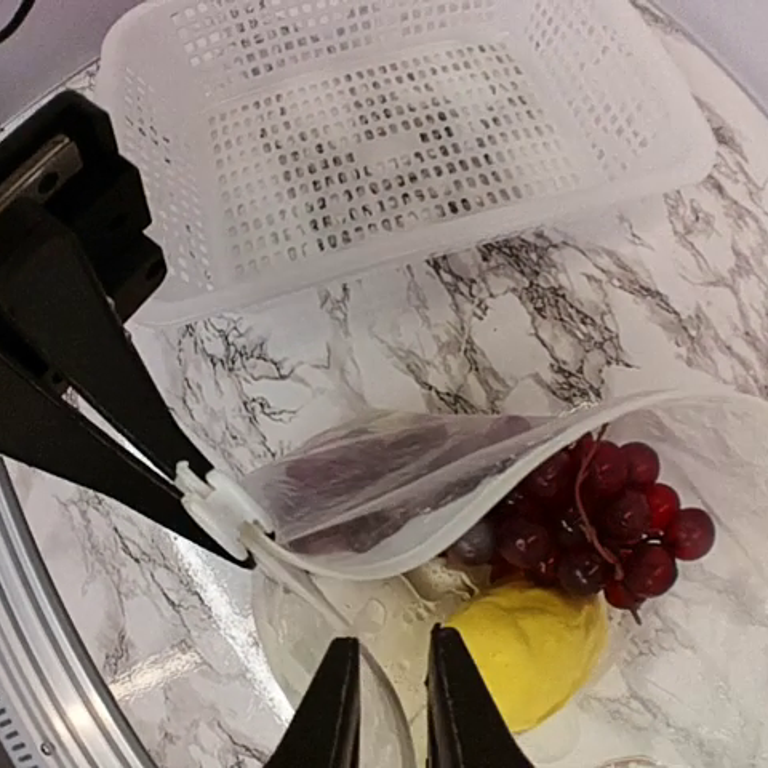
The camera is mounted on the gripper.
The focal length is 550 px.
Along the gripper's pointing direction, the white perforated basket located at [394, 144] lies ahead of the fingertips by 357 millimetres.
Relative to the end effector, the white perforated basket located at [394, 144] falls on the right.
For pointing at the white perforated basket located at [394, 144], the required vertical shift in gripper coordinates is up.
